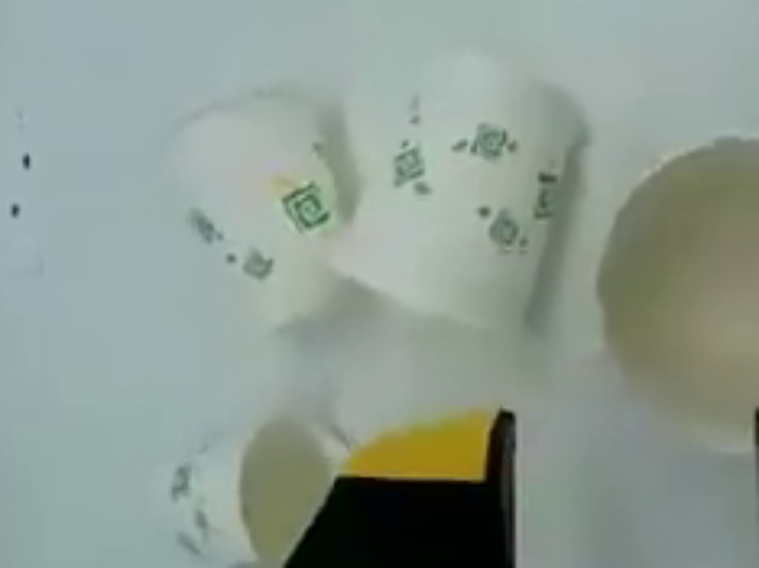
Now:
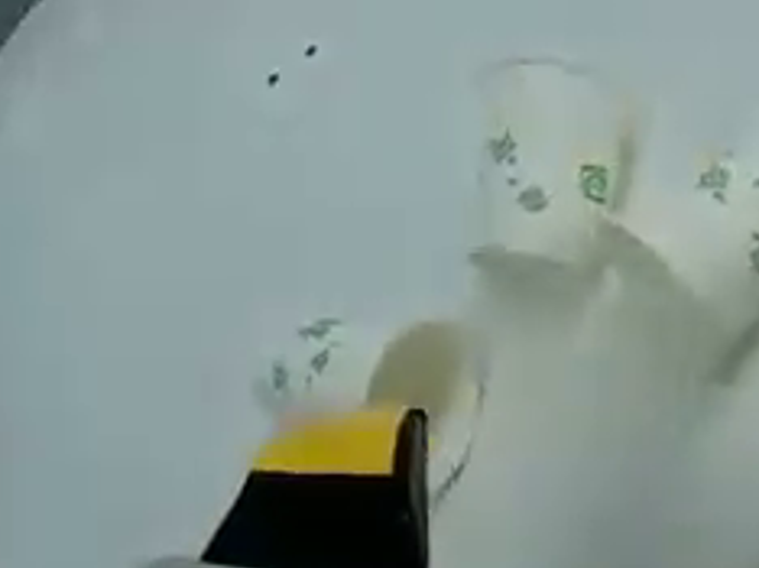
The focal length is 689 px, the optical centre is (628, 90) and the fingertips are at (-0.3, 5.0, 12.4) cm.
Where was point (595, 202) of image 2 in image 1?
[318, 229]
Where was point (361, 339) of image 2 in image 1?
[218, 482]
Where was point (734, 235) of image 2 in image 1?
[460, 223]
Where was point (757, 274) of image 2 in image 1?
[506, 249]
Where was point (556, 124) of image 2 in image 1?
[241, 179]
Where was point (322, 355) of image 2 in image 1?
[198, 513]
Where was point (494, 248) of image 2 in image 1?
[259, 333]
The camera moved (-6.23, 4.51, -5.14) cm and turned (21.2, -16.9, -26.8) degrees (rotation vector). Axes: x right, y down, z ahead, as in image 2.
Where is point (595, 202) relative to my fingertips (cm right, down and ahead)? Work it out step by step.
Same point in image 1: (318, 229)
Lens distortion: too large to triangulate
Depth by eye ≈ 27.9 cm
Right of the camera = (x - centre x) × depth / focal length = (595 - 628) × 27.9 / 689 = -1.3 cm
Down from the camera = (y - centre y) × depth / focal length = (202 - 90) × 27.9 / 689 = 4.5 cm
From the fingertips = (right, down, depth) - fingertips = (-1.3, 4.5, 27.9) - (-0.3, 5.0, 12.4) = (-1.0, -0.5, 15.5) cm
Between the fingers? no
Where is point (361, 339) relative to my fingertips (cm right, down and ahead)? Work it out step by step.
Same point in image 1: (218, 482)
Lens distortion: noticeable, but triangulation still works here
With the camera's turn undone = (218, 482) rotated by (-21.2, 16.9, 26.8) degrees = (196, 566)
Shift in y = 566 - 339 = 227 px
Pixels from centre = 566 - 90 = 476 px
Depth = (focal length × move down - pixels from centre × move ahead) / shift = (689 × 4.51 - 476 × (-5.14)) / 227 = (3107.39 - (-2446.64)) / 227 = 5554.03 / 227 = 24.5 cm
Right of the camera ≈ -10.5 cm
Down from the camera ≈ 9.8 cm
From the fingertips = (right, down, depth) - fingertips = (-10.5, 9.8, 24.5) - (-0.3, 5.0, 12.4) = (-10.2, 4.8, 12.1) cm
Between the fingers? no
